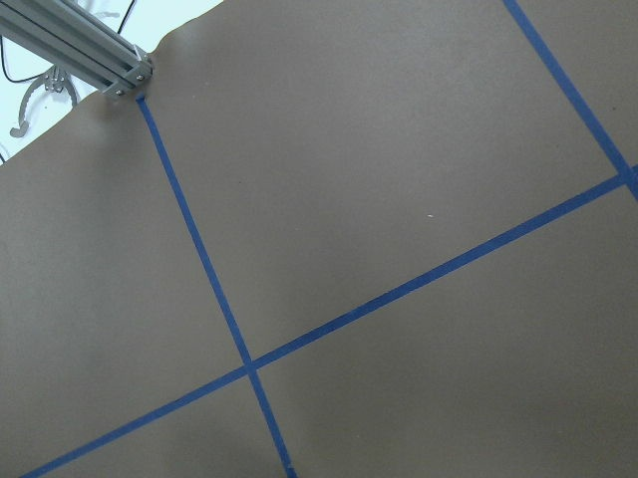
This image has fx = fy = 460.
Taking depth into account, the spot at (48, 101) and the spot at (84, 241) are 33.2 cm apart.
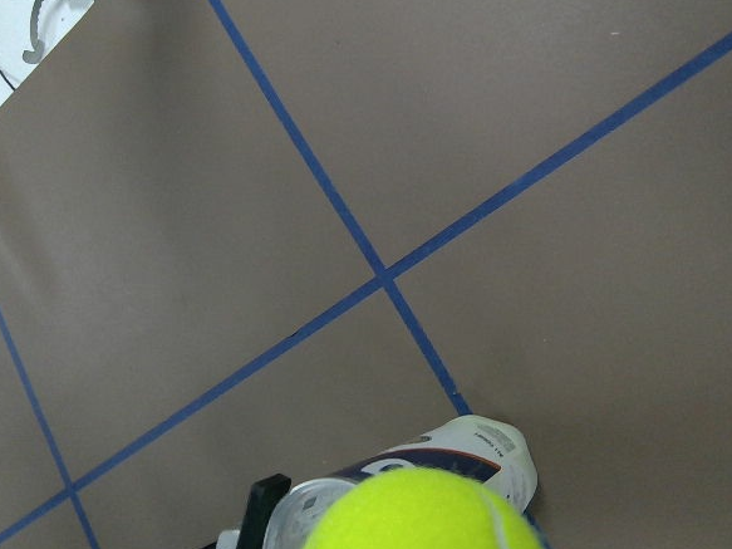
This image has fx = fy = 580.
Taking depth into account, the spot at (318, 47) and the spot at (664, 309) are 33.8 cm apart.
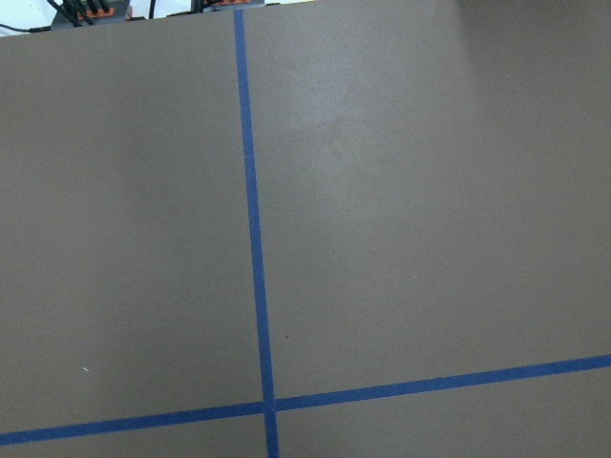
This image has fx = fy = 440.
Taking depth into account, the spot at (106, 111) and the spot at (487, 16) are 41.2 cm apart.
